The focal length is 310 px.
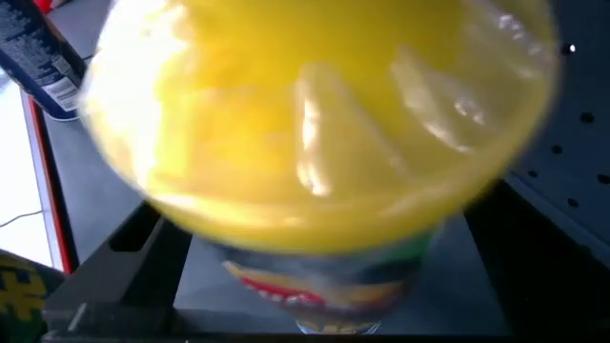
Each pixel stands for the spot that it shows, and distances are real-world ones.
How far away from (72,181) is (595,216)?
414 mm

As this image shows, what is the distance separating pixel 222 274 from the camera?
231 mm

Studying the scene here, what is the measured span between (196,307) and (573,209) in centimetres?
25.4

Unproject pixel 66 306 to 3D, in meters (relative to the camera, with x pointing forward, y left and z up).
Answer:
(0.064, 0.049, -0.028)

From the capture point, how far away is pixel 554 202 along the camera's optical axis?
0.631ft

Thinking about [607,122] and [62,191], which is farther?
[62,191]

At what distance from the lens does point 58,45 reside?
294 mm

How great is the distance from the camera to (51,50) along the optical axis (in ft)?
0.944

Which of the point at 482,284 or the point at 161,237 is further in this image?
the point at 482,284

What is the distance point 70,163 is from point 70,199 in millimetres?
46

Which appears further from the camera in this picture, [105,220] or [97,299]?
[105,220]

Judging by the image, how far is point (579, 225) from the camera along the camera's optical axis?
18.5 cm

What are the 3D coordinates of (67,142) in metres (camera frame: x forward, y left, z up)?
(0.332, 0.254, 0.032)

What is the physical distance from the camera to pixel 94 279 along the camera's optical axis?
0.228 feet

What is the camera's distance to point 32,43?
0.900 ft

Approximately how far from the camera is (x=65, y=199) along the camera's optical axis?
11.61 inches

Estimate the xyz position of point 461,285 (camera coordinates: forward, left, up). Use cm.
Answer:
(20.3, -10.4, -7.5)

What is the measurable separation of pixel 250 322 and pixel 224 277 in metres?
0.038

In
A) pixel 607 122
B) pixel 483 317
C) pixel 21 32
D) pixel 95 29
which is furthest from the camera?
pixel 95 29

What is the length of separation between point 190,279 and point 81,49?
375 millimetres

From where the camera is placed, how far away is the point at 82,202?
29.0 cm

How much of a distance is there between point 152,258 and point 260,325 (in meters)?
0.157

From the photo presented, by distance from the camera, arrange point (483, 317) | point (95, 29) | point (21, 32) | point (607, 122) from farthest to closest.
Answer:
point (95, 29)
point (21, 32)
point (483, 317)
point (607, 122)
